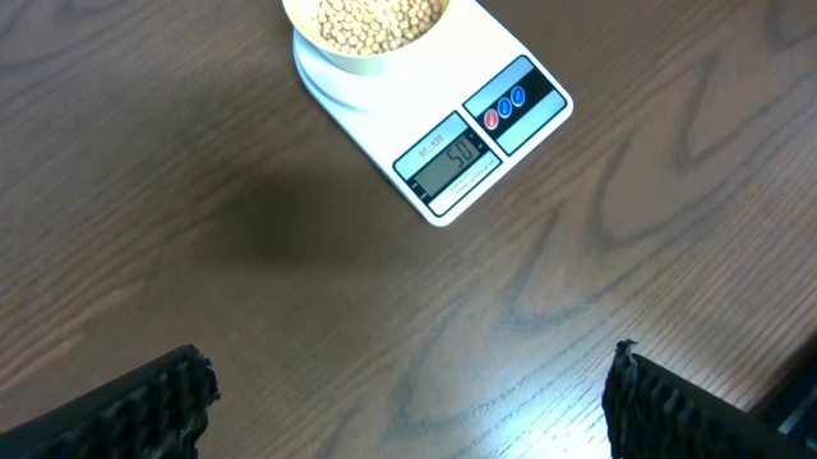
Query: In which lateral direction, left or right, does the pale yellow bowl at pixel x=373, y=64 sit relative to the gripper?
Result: left
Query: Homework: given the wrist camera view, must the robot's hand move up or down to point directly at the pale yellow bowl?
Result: up
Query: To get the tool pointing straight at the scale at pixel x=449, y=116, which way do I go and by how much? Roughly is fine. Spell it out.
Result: three centimetres to the right; one centimetre up
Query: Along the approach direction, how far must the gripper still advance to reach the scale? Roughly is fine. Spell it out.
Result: twenty-six centimetres
